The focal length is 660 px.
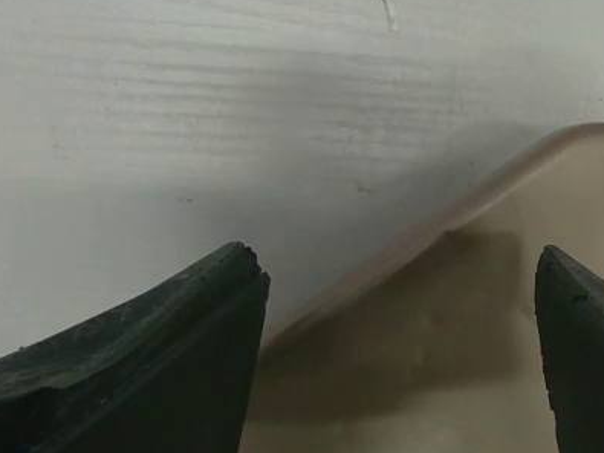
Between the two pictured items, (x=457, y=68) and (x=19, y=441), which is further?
(x=457, y=68)

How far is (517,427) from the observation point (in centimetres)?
16.1

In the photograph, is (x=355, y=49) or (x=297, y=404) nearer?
(x=297, y=404)

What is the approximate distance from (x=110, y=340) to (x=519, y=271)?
0.320ft

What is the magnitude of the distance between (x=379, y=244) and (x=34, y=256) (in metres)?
0.105

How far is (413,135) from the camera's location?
0.692 ft

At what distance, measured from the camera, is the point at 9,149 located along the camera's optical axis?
0.210 metres

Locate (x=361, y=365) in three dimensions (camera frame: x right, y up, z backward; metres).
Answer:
(0.015, -0.032, -0.158)

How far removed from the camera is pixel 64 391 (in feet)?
0.249

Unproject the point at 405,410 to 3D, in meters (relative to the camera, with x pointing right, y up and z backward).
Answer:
(0.026, -0.044, -0.160)

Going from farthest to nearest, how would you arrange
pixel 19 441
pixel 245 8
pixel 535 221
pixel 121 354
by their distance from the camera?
pixel 245 8
pixel 535 221
pixel 121 354
pixel 19 441

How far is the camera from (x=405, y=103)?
8.24 inches

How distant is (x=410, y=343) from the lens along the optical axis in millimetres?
157

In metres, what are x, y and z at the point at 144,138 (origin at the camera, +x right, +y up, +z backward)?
(-0.046, 0.027, -0.210)

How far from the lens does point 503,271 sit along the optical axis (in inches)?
6.09

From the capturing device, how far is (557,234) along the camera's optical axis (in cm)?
15.4

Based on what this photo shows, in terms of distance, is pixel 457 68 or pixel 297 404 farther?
pixel 457 68

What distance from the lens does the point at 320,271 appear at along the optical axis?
21.7cm

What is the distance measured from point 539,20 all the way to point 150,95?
12.6 centimetres

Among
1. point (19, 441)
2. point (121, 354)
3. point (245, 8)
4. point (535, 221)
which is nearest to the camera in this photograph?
point (19, 441)

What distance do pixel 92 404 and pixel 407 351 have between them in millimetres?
91

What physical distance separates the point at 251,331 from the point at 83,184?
0.308 ft
